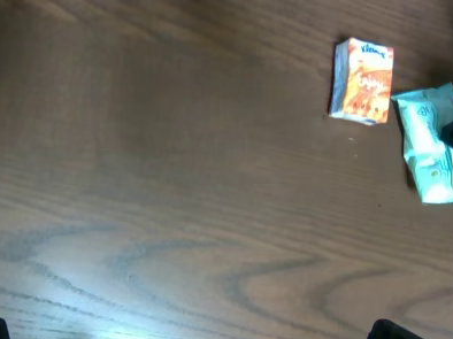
### Which border of the image, left or right, is farther from the orange box at 365,59?
left

### If this photo were rotated 90 degrees clockwise, would the pale-green packet at 444,172 end up nearer the bottom or top?
bottom

